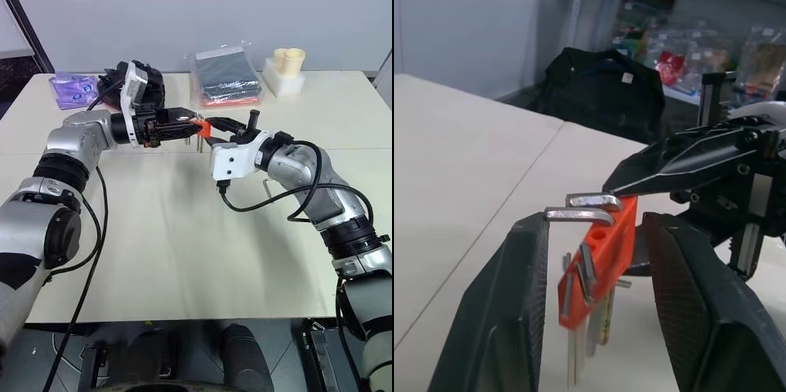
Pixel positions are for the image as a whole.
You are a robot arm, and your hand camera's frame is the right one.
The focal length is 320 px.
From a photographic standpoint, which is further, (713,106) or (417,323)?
(417,323)

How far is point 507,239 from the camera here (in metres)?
0.08

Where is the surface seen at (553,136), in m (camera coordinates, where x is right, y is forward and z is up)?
(-0.067, 0.590, 0.109)

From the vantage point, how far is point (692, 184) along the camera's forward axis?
0.414 ft

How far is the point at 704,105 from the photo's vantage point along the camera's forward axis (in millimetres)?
171

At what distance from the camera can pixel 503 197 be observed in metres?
0.39

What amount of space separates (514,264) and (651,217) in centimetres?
4.8

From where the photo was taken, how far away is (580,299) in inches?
3.49

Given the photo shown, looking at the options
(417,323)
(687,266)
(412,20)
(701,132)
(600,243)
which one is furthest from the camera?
(412,20)

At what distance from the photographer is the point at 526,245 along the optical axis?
0.08 meters

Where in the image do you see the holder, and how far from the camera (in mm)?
(609,237), 97 mm

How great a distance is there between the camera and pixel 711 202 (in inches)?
6.31

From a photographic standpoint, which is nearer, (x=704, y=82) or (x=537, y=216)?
(x=537, y=216)

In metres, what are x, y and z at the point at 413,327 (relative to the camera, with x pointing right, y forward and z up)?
(-0.131, 0.226, -0.097)

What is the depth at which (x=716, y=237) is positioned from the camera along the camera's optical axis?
160mm

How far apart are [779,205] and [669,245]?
0.09m

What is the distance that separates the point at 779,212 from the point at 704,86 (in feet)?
0.23

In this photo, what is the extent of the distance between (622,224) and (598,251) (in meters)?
0.01
